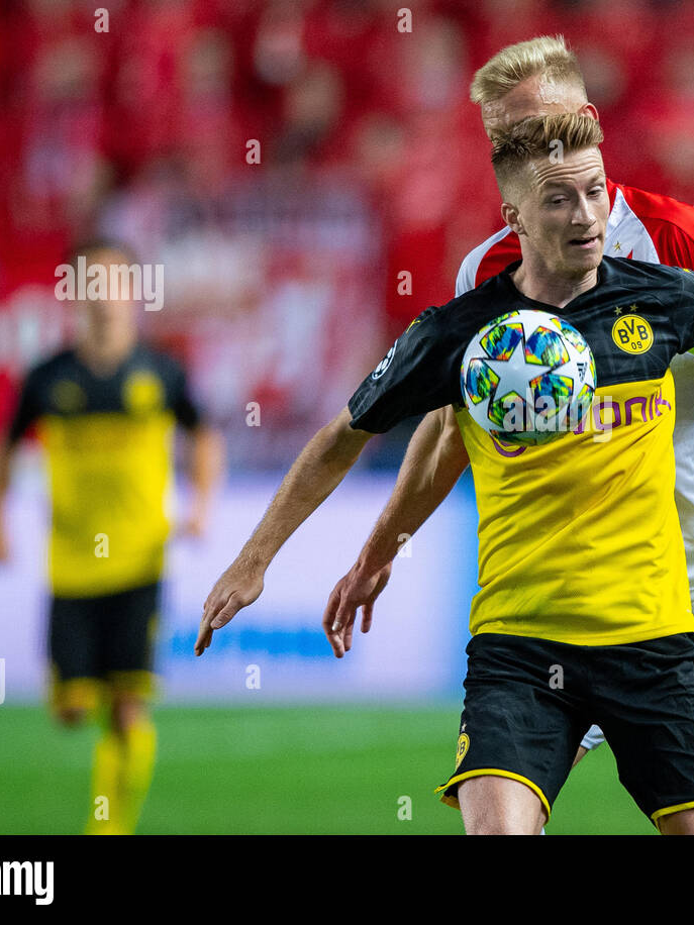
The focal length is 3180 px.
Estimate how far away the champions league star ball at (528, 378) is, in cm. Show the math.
Edges: (527, 309), (527, 446)
Real size ≈ 28.3 cm
Size in pixels = 446 - 309 = 137 px
Distance from the camera = focal length * real size / size in pixels = 3180 * 28.3 / 137 = 656.9 cm
